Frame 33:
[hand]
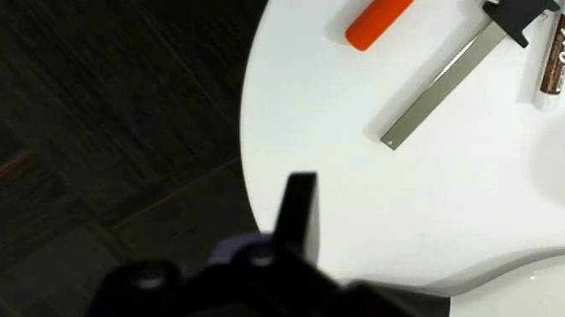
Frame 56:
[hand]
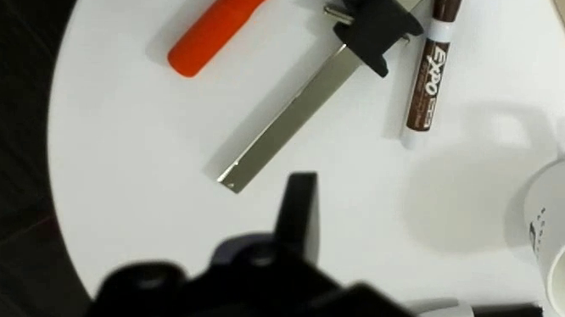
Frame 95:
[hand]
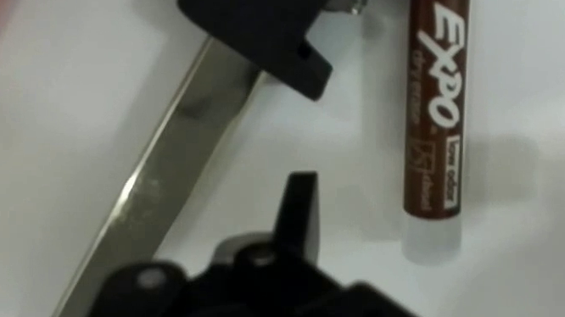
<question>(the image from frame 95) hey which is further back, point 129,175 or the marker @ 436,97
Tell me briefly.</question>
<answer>Given point 129,175 and the marker @ 436,97, the farther one from the lens is point 129,175.</answer>
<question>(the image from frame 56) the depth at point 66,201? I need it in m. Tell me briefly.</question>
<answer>Relative to the camera, point 66,201 sits at a depth of 0.47 m.</answer>
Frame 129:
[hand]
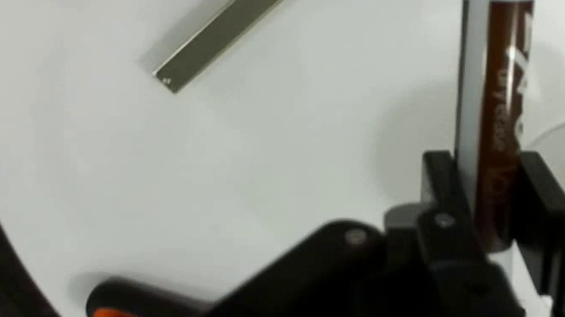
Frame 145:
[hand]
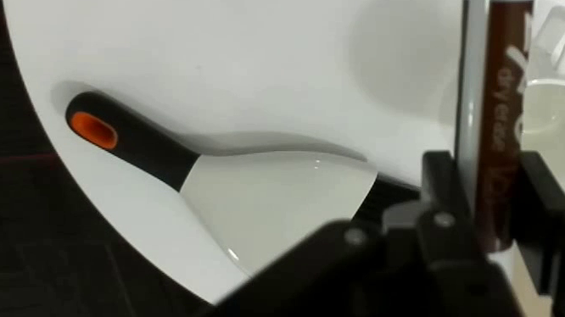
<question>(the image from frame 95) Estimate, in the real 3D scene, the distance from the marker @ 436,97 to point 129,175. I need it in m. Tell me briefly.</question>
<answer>distance from the marker @ 436,97 to point 129,175 is roughly 0.09 m</answer>
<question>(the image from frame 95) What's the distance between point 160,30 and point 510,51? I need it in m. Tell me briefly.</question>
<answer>A string stretched from point 160,30 to point 510,51 would measure 0.09 m.</answer>
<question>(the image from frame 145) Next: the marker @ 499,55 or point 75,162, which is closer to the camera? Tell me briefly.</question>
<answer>For the marker @ 499,55 versus point 75,162, closer to the camera is the marker @ 499,55.</answer>
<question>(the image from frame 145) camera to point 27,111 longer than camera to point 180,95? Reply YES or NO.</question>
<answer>YES</answer>
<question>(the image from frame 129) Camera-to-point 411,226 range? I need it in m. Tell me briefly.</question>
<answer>The range from the camera to point 411,226 is 0.13 m.</answer>
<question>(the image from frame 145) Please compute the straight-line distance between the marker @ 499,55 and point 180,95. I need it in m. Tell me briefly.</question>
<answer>The marker @ 499,55 and point 180,95 are 0.36 m apart.</answer>
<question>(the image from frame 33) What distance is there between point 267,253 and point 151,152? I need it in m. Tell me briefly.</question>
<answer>distance from point 267,253 to point 151,152 is roughly 1.34 m</answer>
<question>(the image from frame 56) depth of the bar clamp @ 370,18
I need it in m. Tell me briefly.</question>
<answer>The camera sees the bar clamp @ 370,18 at a depth of 0.36 m.</answer>
